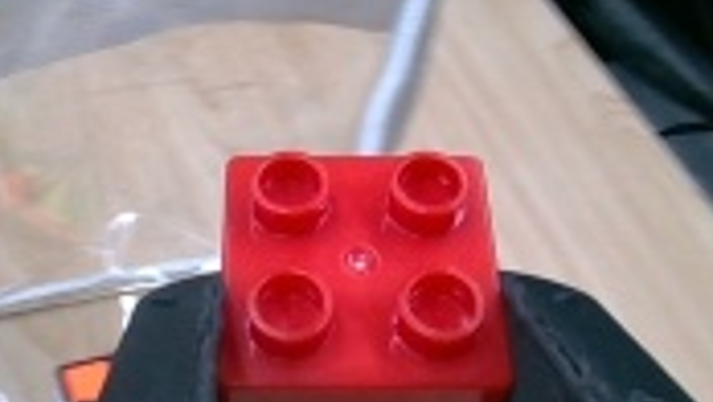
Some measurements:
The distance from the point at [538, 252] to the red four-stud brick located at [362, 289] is 14.2 in.
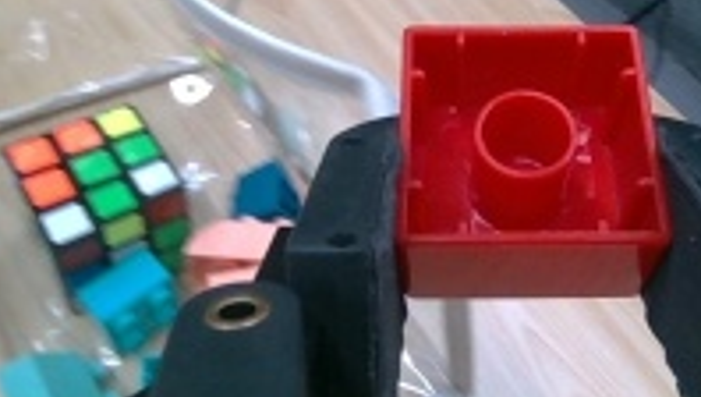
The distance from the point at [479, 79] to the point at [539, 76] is 0.3 in.
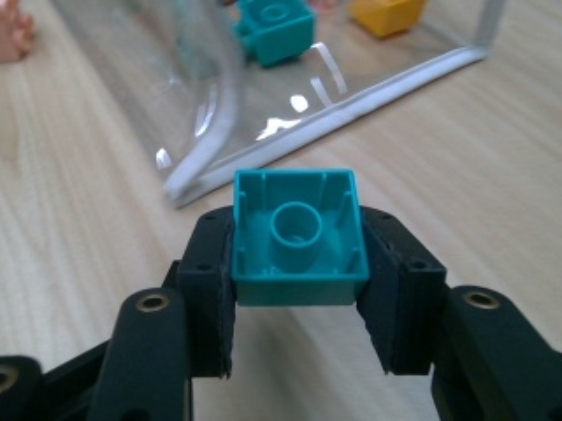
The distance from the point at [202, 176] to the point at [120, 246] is 1.7 in.
